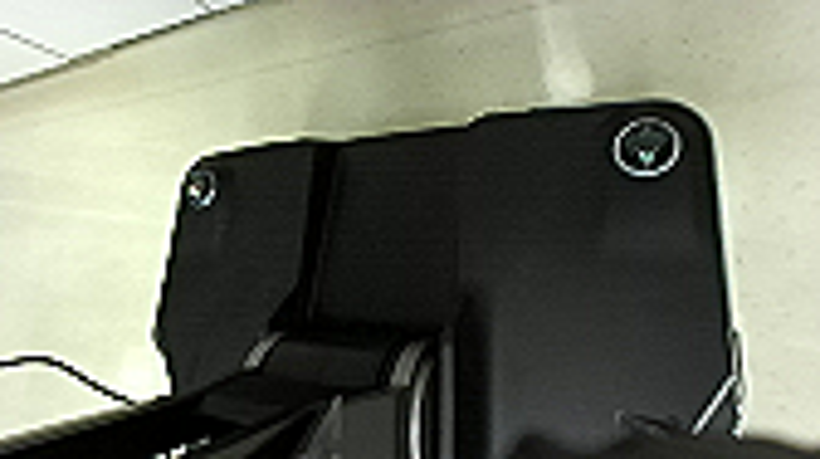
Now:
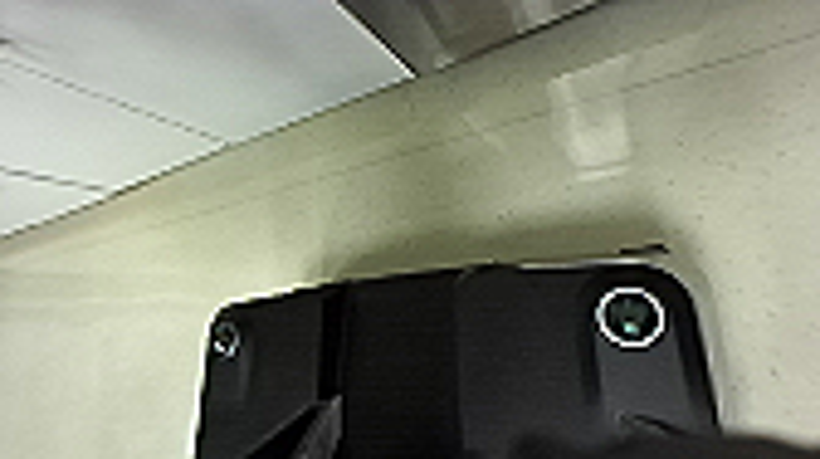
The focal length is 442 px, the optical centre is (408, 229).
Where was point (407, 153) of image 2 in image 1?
[405, 37]
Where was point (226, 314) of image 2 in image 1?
[207, 163]
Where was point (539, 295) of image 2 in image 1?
[553, 131]
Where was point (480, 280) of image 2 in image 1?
[490, 122]
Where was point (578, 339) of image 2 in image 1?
[591, 171]
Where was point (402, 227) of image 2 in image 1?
[392, 113]
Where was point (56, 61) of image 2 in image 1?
out of view
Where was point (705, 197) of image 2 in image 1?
[703, 95]
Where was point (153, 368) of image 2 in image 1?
[105, 255]
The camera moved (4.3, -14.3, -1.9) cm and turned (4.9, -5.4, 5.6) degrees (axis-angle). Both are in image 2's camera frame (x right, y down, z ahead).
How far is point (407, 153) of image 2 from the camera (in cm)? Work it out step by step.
Same point in image 1: (405, 37)
Lens distortion: small
Without the rotation = (405, 37) rotated by (-4.9, 5.4, -5.6) degrees = (430, 79)
Parallax in y = 79 - 153 = -74 px
Pixels from centre = 79 - 229 = -150 px
Depth = (focal length · move down - pixels from centre · move ahead) / parallax = (442 · (-14.3) - (-150) · (-1.9)) / (-74) = (-6320.6 - 285) / (-74) = -6605.6 / (-74) = 89.3 cm
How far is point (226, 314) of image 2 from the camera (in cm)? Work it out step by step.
Same point in image 1: (207, 163)
Lens distortion: small
Without the rotation = (207, 163) rotated by (-4.9, 5.4, -5.6) degrees = (253, 220)
Parallax in y = 220 - 314 = -94 px
Pixels from centre = 220 - 229 = -9 px
Depth = (focal length · move down - pixels from centre · move ahead) / parallax = (442 · (-14.3) - (-9) · (-1.9)) / (-94) = (-6320.6 - 17.1) / (-94) = -6337.7 / (-94) = 67.4 cm
